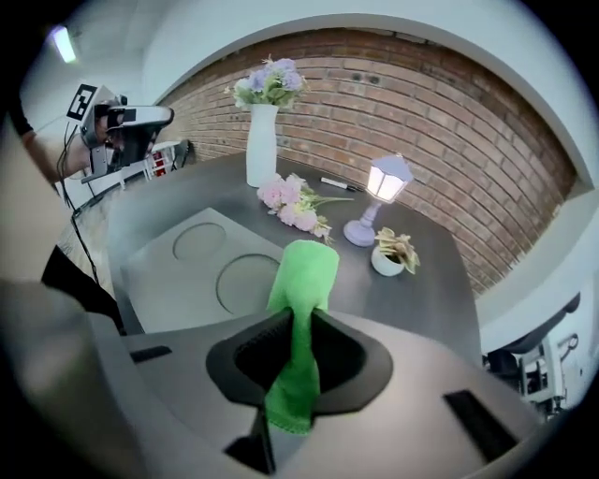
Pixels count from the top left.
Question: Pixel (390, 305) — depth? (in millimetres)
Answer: 200 mm

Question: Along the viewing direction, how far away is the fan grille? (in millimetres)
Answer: I can't find the fan grille in this picture.

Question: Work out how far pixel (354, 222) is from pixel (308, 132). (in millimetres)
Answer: 546 mm

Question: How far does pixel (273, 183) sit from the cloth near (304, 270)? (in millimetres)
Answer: 258 mm

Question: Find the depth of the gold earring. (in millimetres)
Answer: The camera can't see the gold earring from here.

